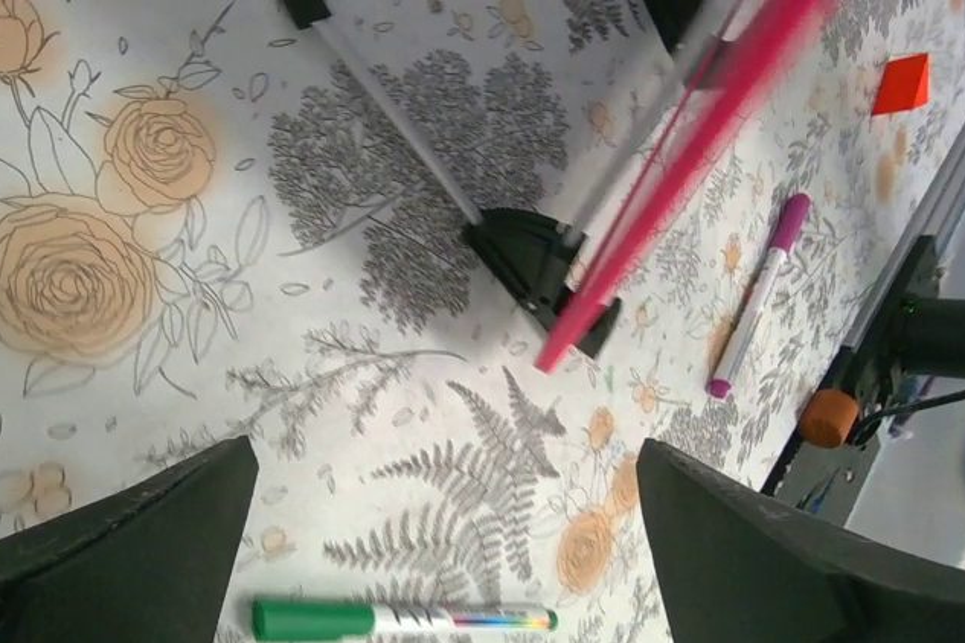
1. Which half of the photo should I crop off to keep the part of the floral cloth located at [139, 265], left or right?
right
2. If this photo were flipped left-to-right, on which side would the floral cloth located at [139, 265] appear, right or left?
right
